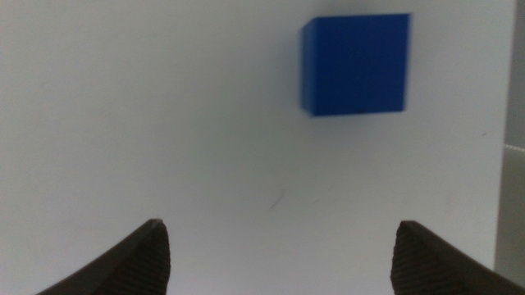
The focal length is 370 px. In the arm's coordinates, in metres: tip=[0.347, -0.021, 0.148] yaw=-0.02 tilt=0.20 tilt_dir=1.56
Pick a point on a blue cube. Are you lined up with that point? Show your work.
Blue cube: pixel (357, 65)
Where the gripper would land: (273, 160)
Gap right in the picture ≈ 0.043 m
Gap up in the picture ≈ 0.064 m
Picture right, in the arm's axes = (cos(yaw), sin(yaw)) = (cos(-0.02), sin(-0.02)) = (1.000, -0.020)
Picture up, in the arm's axes = (-sin(yaw), cos(yaw)) = (0.020, 1.000)
Move = gap right × picture right + gap up × picture up = 0.043 × (1.000, -0.020) + 0.064 × (0.020, 1.000) = (0.044, 0.063) m
Goal = tip + move = (0.347, -0.021) + (0.044, 0.063) = (0.391, 0.042) m
Distance to move = √(0.044² + 0.063²) = 0.077 m
Lined up (within 0.02 m)? 0.077 ≥ 0.02, so no
